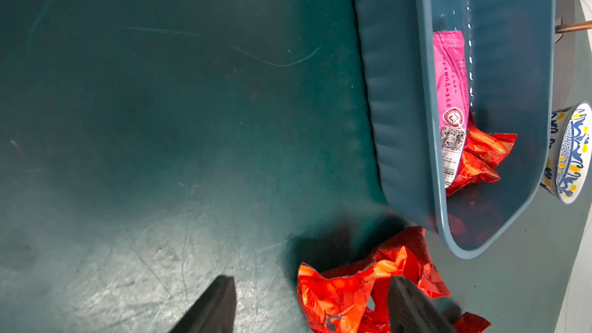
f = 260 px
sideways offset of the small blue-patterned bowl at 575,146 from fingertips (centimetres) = right 35.5
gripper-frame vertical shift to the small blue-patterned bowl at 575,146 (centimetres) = down 7.2
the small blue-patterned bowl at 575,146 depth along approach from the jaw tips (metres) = 0.254
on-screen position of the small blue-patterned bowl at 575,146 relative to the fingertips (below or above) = above
